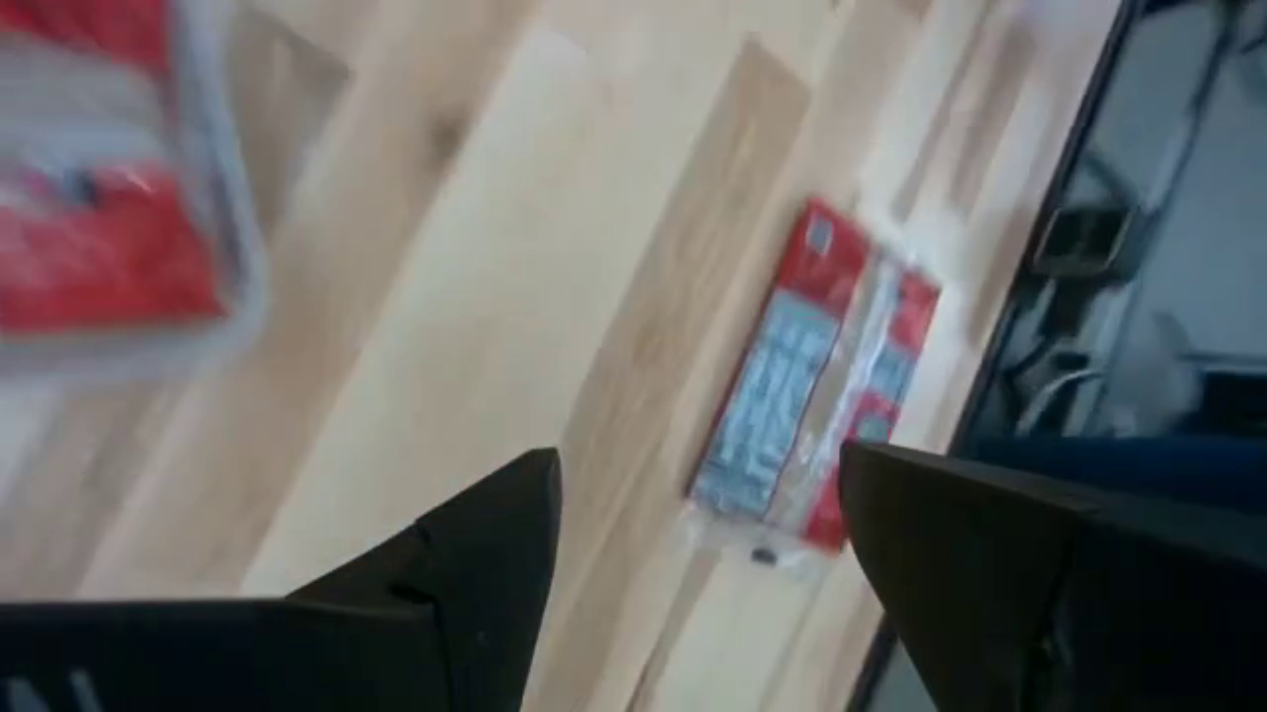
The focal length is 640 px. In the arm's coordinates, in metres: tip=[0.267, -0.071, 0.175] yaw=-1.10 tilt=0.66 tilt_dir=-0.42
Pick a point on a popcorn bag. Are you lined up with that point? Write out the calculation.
Popcorn bag: pixel (852, 305)
Where the gripper would land, going straight down: (450, 427)
Error right in the picture ≈ 0.207 m
Error up in the picture ≈ 0.058 m
Picture right, in the arm's axes = (cos(yaw), sin(yaw)) = (cos(-1.10), sin(-1.10)) = (0.454, -0.891)
Picture up, in the arm's axes = (-sin(yaw), cos(yaw)) = (0.891, 0.454)
Move = error right × picture right + error up × picture up = 0.207 × (0.454, -0.891) + 0.058 × (0.891, 0.454) = (0.146, -0.158) m
Target = tip + move = (0.267, -0.071) + (0.146, -0.158) = (0.413, -0.229) m
Length of the move = √(0.146² + (-0.158)²) = 0.215 m
Lined up (within 0.02 m)? 0.215 ≥ 0.02, so no
